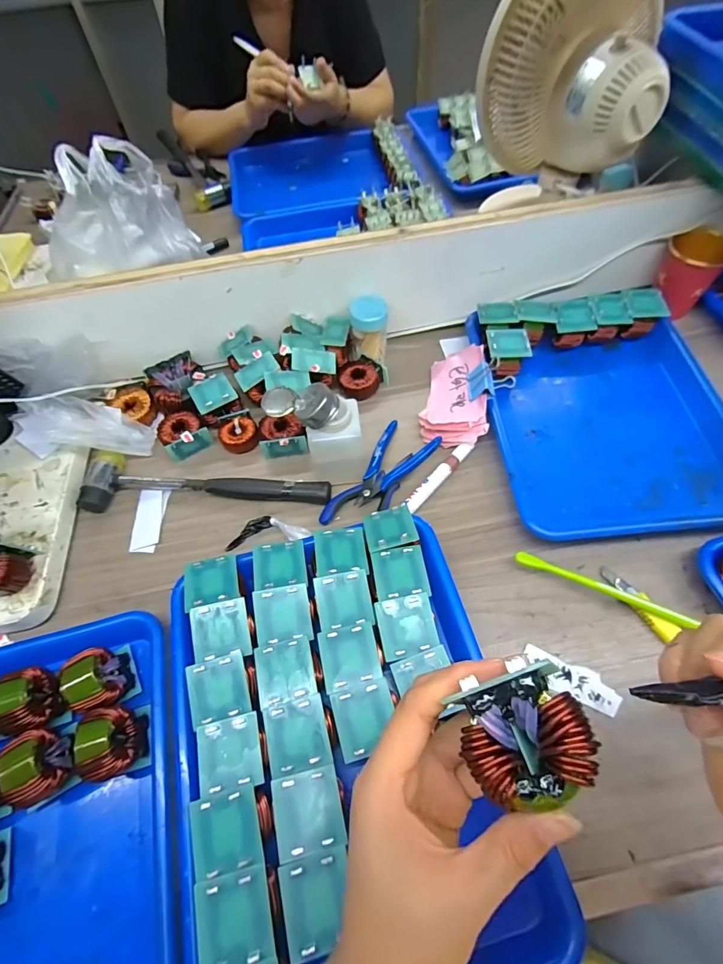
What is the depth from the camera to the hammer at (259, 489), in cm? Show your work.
Edges: (81, 485), (331, 485)
Real size parallel to the image plane: about 26.9 cm
Size in pixels = 331 - 81 = 250 px
Focal length: about 430 px
Depth = focal length * real size / size in pixels = 430 * 26.9 / 250 = 46.3 cm
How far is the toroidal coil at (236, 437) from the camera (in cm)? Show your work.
Edges: (218, 434), (258, 434)
Real size parallel to the image plane: about 4.6 cm
Size in pixels = 258 - 218 = 40 px
Depth = focal length * real size / size in pixels = 430 * 4.6 / 40 = 49.4 cm
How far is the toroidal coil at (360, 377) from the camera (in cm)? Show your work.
Edges: (337, 379), (382, 379)
Real size parallel to the image plane: about 5.5 cm
Size in pixels = 382 - 337 = 45 px
Depth = focal length * real size / size in pixels = 430 * 5.5 / 45 = 52.6 cm
